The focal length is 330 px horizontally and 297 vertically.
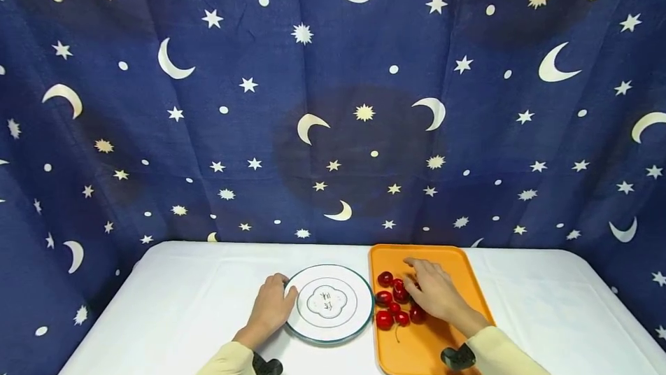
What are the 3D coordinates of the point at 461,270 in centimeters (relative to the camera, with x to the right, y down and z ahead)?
(27.4, 19.5, 71.1)

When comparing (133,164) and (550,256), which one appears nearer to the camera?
(133,164)

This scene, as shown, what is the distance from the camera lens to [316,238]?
78.4 centimetres

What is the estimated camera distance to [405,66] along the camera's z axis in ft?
1.65

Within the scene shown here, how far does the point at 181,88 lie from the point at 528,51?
21.85 inches

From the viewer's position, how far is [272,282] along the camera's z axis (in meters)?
0.62

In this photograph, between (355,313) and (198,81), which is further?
(355,313)

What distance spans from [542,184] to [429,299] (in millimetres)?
353

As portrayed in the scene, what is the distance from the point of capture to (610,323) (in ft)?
2.02

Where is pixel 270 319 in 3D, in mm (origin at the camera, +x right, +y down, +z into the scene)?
(-100, 233, 540)

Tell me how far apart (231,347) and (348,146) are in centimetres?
39.3

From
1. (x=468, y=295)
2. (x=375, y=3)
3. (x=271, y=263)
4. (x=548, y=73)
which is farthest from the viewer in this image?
(x=271, y=263)

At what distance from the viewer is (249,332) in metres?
0.52

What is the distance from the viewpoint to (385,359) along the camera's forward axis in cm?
55.7

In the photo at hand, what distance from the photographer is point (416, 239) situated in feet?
2.49

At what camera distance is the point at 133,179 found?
685mm

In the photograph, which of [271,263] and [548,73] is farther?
[271,263]

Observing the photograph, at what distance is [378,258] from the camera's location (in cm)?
74.0

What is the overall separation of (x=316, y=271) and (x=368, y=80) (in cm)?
44.2

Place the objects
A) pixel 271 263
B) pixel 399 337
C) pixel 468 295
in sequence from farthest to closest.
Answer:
pixel 271 263, pixel 468 295, pixel 399 337

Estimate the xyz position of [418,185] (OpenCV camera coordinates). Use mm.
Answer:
(169, -5, 646)

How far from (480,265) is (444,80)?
18.09 inches

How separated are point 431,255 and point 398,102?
0.40 metres
